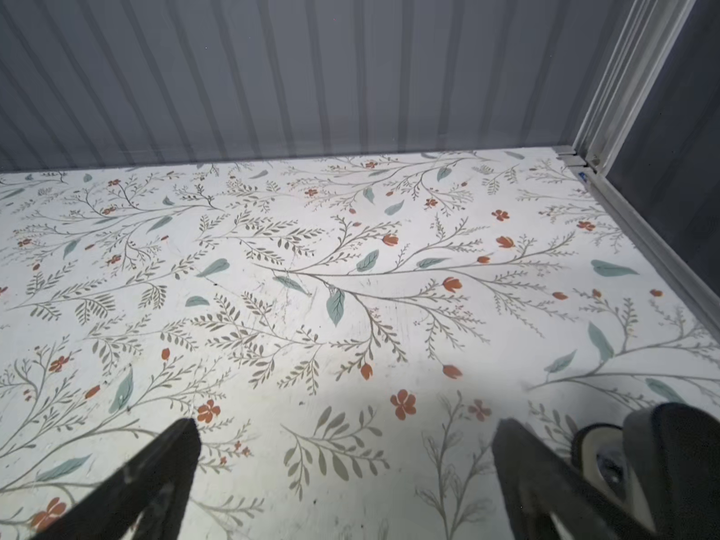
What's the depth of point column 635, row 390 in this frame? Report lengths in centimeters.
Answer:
Maybe 19.5 centimeters.
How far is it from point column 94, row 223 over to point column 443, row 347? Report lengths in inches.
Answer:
16.4 inches or so.
